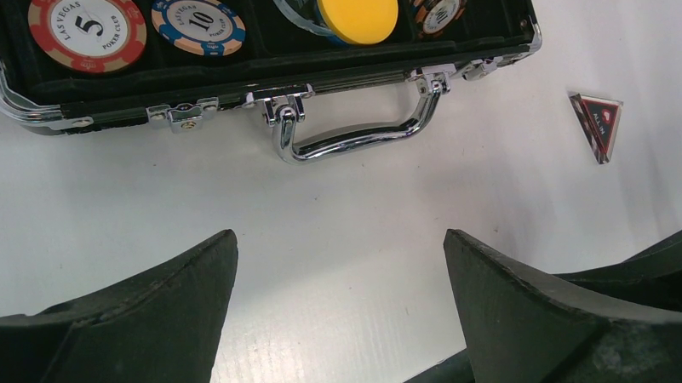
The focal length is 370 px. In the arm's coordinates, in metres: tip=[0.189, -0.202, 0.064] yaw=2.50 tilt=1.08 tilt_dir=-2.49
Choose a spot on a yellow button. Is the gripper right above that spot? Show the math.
Yellow button: at (359, 11)
Going straight down, the gripper lands at: (293, 240)
Gap right in the picture ≈ 0.024 m
Gap up in the picture ≈ 0.124 m
Picture right, in the arm's axes = (cos(yaw), sin(yaw)) = (cos(2.50), sin(2.50)) = (-0.801, 0.598)
Picture up, in the arm's axes = (-sin(yaw), cos(yaw)) = (-0.598, -0.801)
Move = gap right × picture right + gap up × picture up = 0.024 × (-0.801, 0.598) + 0.124 × (-0.598, -0.801) = (-0.093, -0.085) m
New position = tip + move = (0.189, -0.202) + (-0.093, -0.085) = (0.096, -0.287) m
Distance to move = √((-0.093)² + (-0.085)²) = 0.126 m
Lined up (within 0.02 m)? 0.126 ≥ 0.02, so no
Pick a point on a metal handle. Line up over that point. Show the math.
Metal handle: at (349, 139)
Going straight down, the gripper lands at: (293, 240)
Gap right in the picture ≈ 0.028 m
Gap up in the picture ≈ 0.057 m
Picture right, in the arm's axes = (cos(yaw), sin(yaw)) = (cos(2.50), sin(2.50)) = (-0.801, 0.598)
Picture up, in the arm's axes = (-sin(yaw), cos(yaw)) = (-0.598, -0.801)
Move = gap right × picture right + gap up × picture up = 0.028 × (-0.801, 0.598) + 0.057 × (-0.598, -0.801) = (-0.057, -0.029) m
New position = tip + move = (0.189, -0.202) + (-0.057, -0.029) = (0.132, -0.231) m
Distance to move = √((-0.057)² + (-0.029)²) = 0.064 m
Lined up before the move (within 0.02 m)? 0.064 ≥ 0.02, so no
